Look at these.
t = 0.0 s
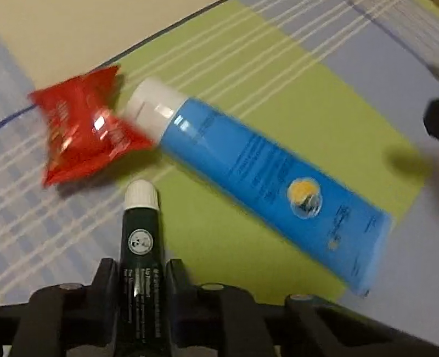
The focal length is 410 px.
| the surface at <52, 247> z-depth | 16.6 cm |
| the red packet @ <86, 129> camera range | 16.6 cm |
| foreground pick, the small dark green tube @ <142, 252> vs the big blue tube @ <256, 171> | the small dark green tube |
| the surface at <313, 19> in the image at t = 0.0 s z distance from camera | 26.5 cm |
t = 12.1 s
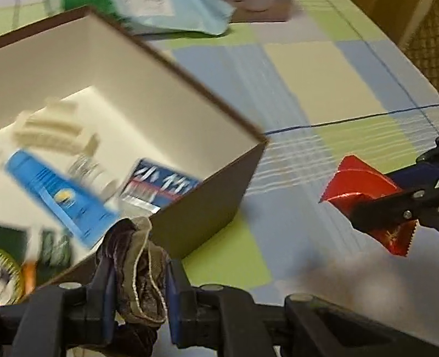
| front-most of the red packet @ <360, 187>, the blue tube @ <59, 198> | the red packet |
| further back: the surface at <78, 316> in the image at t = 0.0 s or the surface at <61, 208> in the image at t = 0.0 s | the surface at <61, 208> in the image at t = 0.0 s |
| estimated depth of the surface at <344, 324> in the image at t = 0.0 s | 8.6 cm |
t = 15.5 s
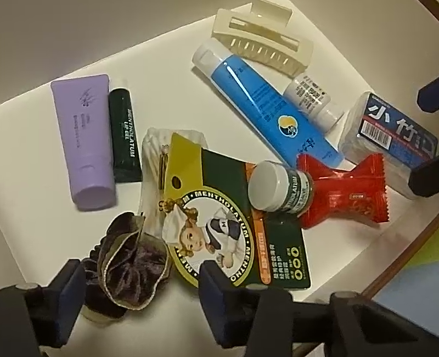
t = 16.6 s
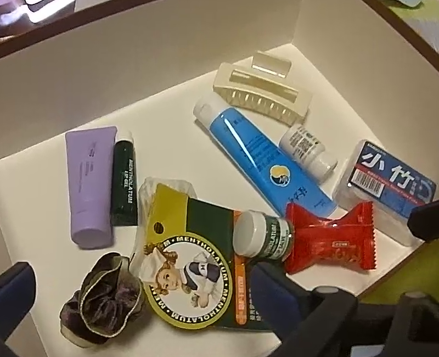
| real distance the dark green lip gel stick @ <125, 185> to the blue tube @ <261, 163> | 10.7 cm |
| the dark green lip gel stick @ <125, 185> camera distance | 30.6 cm |
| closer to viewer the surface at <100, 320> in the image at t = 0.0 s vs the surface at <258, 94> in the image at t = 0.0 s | the surface at <100, 320> in the image at t = 0.0 s |
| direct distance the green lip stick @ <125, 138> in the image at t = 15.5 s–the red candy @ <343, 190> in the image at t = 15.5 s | 15.6 cm |
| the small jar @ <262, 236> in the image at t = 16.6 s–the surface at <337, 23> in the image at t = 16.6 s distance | 21.1 cm |
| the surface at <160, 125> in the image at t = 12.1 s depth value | 41.2 cm |
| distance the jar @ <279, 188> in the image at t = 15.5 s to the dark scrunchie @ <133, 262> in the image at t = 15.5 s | 10.0 cm |
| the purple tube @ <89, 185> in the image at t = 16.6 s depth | 29.3 cm |
